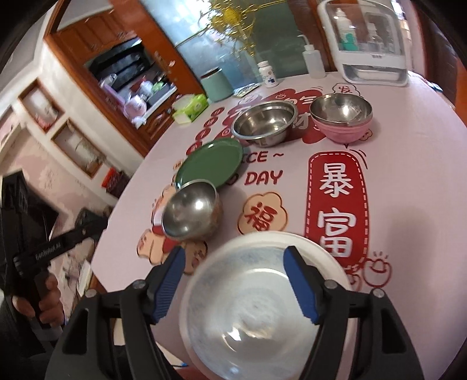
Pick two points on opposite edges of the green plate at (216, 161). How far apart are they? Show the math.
True size ≈ 17.3 cm
Edge pixels: (176, 187), (242, 147)
Size in pixels = √((242 - 176)² + (187 - 147)²) = 77 px
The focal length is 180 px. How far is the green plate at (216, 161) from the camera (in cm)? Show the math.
Depth = focal length · true size / size in pixels = 180 · 17.3 / 77 = 40.4 cm
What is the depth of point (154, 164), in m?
0.583
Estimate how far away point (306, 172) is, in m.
0.282
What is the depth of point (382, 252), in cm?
16.1
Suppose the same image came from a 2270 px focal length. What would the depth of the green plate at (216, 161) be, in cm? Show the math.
Depth = focal length · true size / size in pixels = 2270 · 17.3 / 77 = 510.0 cm
